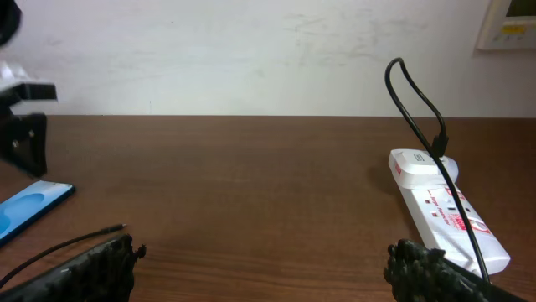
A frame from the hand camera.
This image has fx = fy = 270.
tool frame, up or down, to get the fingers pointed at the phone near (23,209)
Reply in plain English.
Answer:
Go down.
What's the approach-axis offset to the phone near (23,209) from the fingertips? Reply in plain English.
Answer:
About 22.6 centimetres along the axis.
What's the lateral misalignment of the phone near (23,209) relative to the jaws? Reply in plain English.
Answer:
33.2 centimetres left, approximately.
